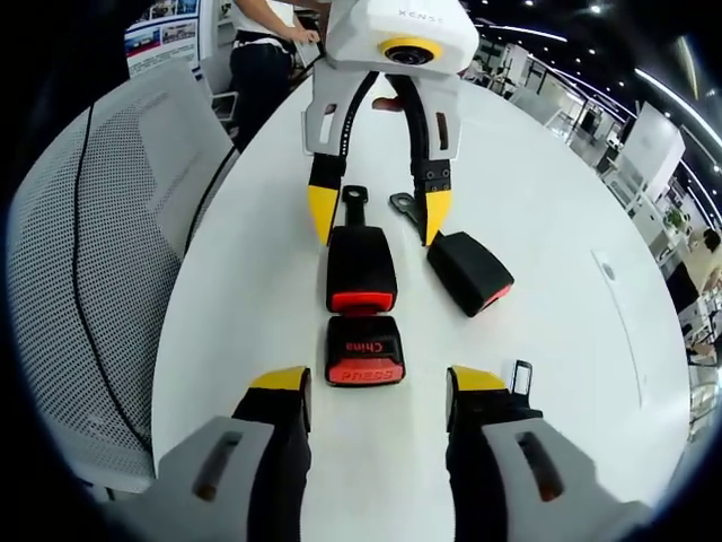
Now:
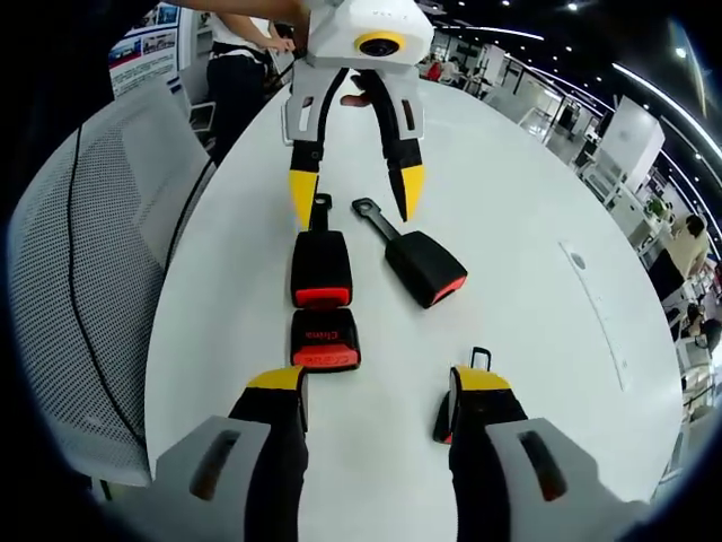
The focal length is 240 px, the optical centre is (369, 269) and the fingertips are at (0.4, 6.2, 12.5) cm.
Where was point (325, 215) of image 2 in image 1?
[361, 208]
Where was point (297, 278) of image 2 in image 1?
[333, 280]
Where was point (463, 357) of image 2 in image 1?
[505, 369]
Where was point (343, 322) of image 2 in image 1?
[387, 332]
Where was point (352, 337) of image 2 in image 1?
[397, 349]
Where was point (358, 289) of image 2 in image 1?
[400, 292]
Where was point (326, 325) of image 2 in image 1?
[368, 336]
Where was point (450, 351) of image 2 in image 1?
[493, 362]
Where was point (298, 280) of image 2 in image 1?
[334, 282]
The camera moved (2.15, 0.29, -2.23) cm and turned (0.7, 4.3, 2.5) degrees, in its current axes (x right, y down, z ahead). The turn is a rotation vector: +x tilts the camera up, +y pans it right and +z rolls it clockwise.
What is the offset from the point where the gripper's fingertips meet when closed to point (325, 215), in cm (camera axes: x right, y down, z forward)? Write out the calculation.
Same point in image 1: (361, 208)
Lens distortion: too large to triangulate
Estimated depth ≈ 26.8 cm
Right of the camera ≈ -5.1 cm
Down from the camera ≈ -6.2 cm
From the fingertips = (right, down, depth) − fingertips = (-5.1, -6.2, 26.8) − (0.4, 6.2, 12.5) = (-5.5, -12.4, 14.3) cm
Between the fingers? no
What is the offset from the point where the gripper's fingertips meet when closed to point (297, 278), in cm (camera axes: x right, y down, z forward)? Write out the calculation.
Same point in image 1: (333, 280)
Lens distortion: too large to triangulate
Estimated depth ≈ 18.5 cm
Right of the camera ≈ -5.8 cm
Down from the camera ≈ 0.7 cm
From the fingertips = (right, down, depth) − fingertips = (-5.8, 0.7, 18.5) − (0.4, 6.2, 12.5) = (-6.2, -5.5, 6.0) cm
Between the fingers? no
